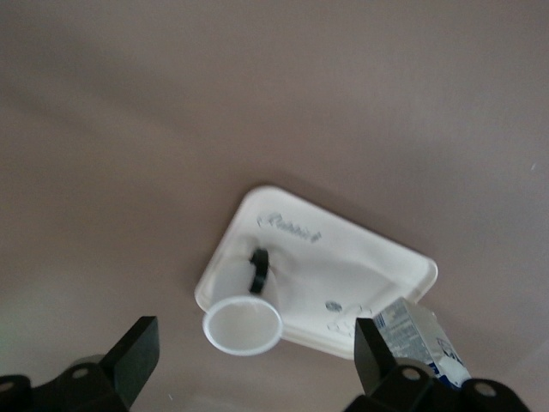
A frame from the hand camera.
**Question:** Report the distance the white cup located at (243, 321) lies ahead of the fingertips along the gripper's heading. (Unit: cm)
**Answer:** 26.8 centimetres

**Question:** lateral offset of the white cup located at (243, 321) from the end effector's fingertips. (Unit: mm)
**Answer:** left: 35 millimetres

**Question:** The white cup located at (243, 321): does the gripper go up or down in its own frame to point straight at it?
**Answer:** down

